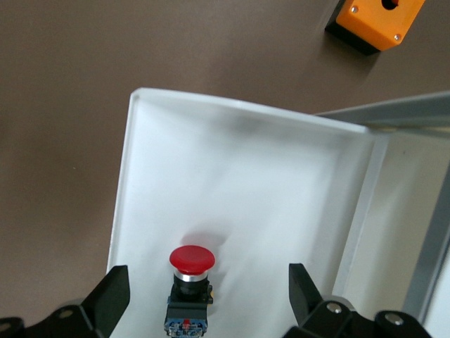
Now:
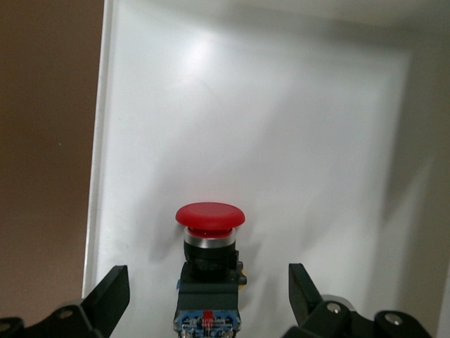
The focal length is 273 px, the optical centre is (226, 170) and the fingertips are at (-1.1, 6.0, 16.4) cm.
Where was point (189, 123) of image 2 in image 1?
[182, 193]
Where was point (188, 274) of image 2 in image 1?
[175, 295]
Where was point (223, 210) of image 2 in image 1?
[201, 256]
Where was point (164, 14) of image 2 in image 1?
[171, 117]
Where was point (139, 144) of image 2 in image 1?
[146, 204]
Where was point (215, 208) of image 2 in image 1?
[196, 254]
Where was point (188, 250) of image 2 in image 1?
[176, 280]
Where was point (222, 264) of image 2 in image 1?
[198, 291]
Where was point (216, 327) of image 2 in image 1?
[191, 329]
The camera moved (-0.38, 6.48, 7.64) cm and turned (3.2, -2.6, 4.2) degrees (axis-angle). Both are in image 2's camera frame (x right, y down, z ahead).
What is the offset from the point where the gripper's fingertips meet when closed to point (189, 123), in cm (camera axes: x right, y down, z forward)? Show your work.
In image 1: (182, 193)
Lens distortion: small
With the camera's turn undone = (182, 193) rotated by (-3.2, 2.6, -4.2) degrees = (197, 211)
Shift in y = 211 - 123 = 88 px
Pixels from centre = 211 - 170 = 41 px
Depth = (focal length * move down - pixels from centre * move ahead) / shift = (273 * 6.48 - 41 * 7.64) / 88 = (1769.04 - 313.24) / 88 = 1455.8 / 88 = 16.5 cm
Right of the camera = (x - centre x) * depth / focal length = (189 - 226) * 16.5 / 273 = -2.2 cm
Down from the camera = (y - centre y) * depth / focal length = (123 - 170) * 16.5 / 273 = -2.8 cm
From the fingertips = (right, down, depth) - fingertips = (-2.2, -2.8, 16.5) - (-1.1, 6.0, 16.4) = (-1.1, -8.8, 0.1) cm
Is that point where the fingertips would close? no
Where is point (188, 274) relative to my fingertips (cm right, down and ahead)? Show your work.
In image 1: (175, 295)
Lens distortion: small
With the camera's turn undone = (175, 295) rotated by (-3.2, 2.6, -4.2) degrees = (196, 316)
Shift in y = 316 - 274 = 42 px
Pixels from centre = 316 - 170 = 146 px
Depth = (focal length * move down - pixels from centre * move ahead) / shift = (273 * 6.48 - 146 * 7.64) / 42 = (1769.04 - 1115.44) / 42 = 653.6 / 42 = 15.6 cm
Right of the camera = (x - centre x) * depth / focal length = (188 - 226) * 15.6 / 273 = -2.2 cm
Down from the camera = (y - centre y) * depth / focal length = (274 - 170) * 15.6 / 273 = 5.9 cm
From the fingertips = (right, down, depth) - fingertips = (-2.2, 5.9, 15.6) - (-1.1, 6.0, 16.4) = (-1.1, -0.1, -0.8) cm
Is that point where the fingertips would close? yes
